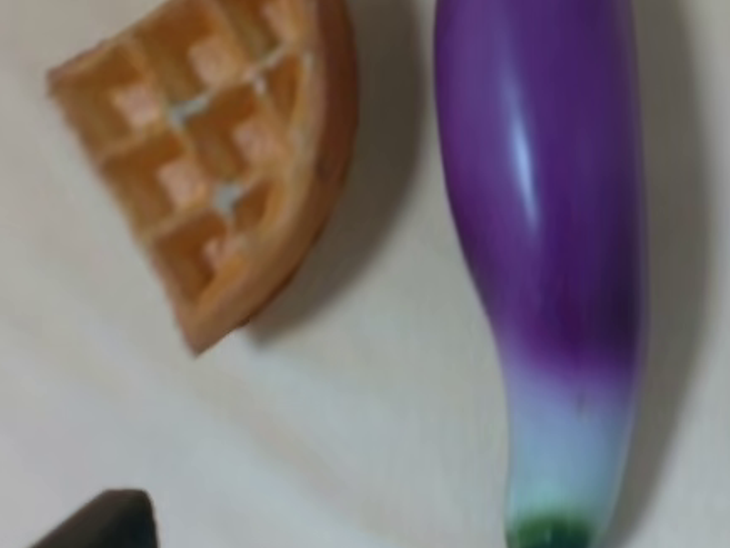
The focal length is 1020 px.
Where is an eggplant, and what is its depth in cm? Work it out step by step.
Location: (536, 71)
Opposite edges: (465, 262), (645, 248)
Apparent size = √((645 − 465)² + (262 − 248)²) = 181 px
Physical size ≈ 4.3 cm
Distance = focal length × physical size / apparent size = 1020 × 4.3 / 181 = 24.2 cm
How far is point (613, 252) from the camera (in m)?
0.234
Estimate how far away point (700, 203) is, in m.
0.277
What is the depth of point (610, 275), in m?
0.236
